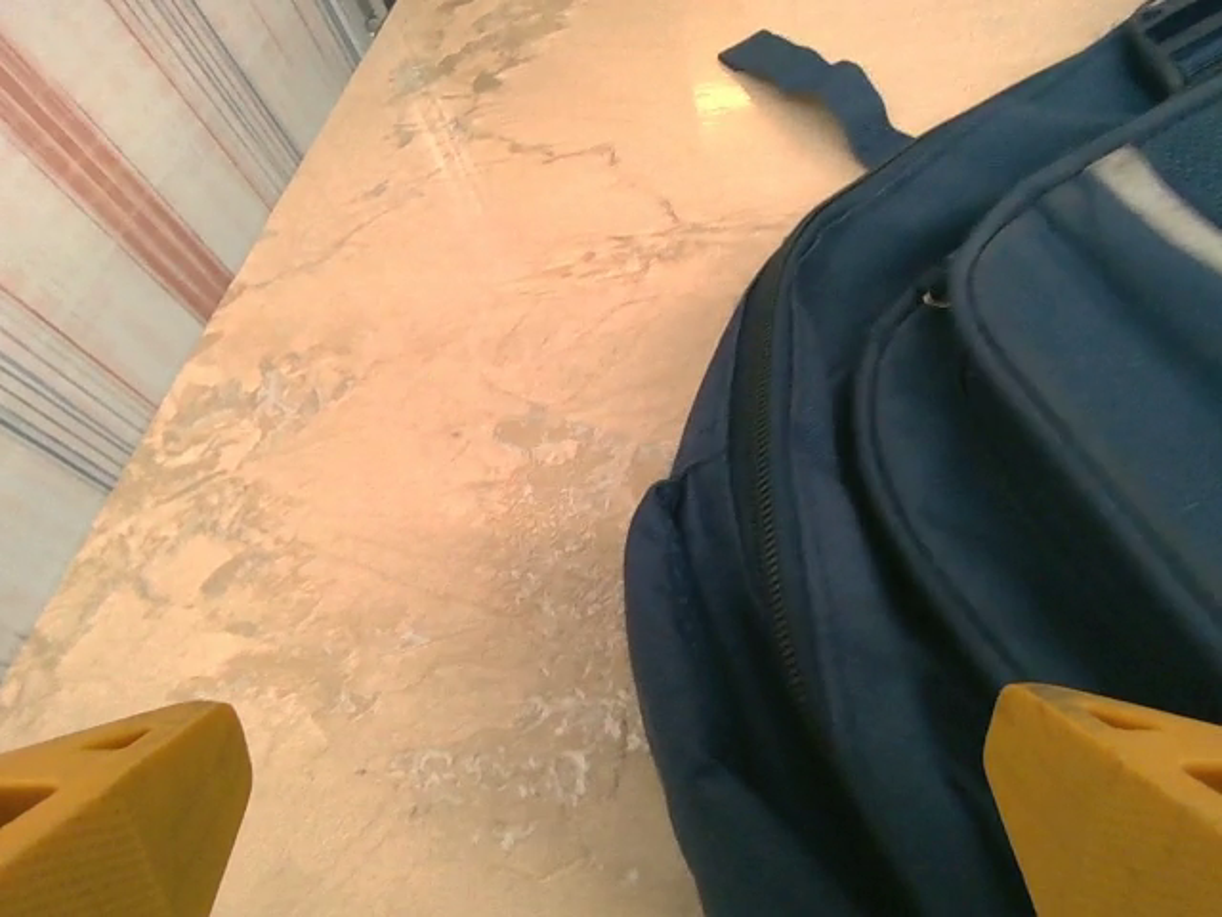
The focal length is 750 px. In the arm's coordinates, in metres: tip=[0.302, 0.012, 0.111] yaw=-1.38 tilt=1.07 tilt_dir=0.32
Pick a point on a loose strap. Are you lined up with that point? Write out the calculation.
Loose strap: at (812, 77)
Going straight down, the gripper lands at: (678, 804)
Offset right in the picture ≈ 0.065 m
Offset up in the picture ≈ 0.270 m
Picture right, in the arm's axes = (cos(yaw), sin(yaw)) = (cos(-1.38), sin(-1.38)) = (0.190, -0.982)
Picture up, in the arm's axes = (-sin(yaw), cos(yaw)) = (0.982, 0.190)
Move = offset right * picture right + offset up * picture up = 0.065 * (0.190, -0.982) + 0.270 * (0.982, 0.190) = (0.277, -0.013) m
Goal = tip + move = (0.302, 0.012) + (0.277, -0.013) = (0.579, -0.001) m
Length of the move = sqrt(0.277^2 + (-0.013)^2) = 0.277 m
Lined up (within 0.02 m)? 0.277 >= 0.02, so no
